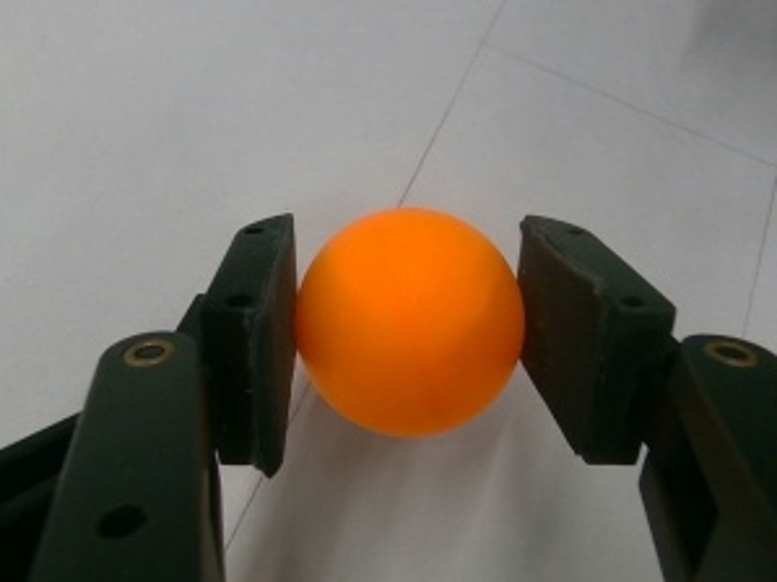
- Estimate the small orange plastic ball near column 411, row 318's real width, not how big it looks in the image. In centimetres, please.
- 4.0 cm
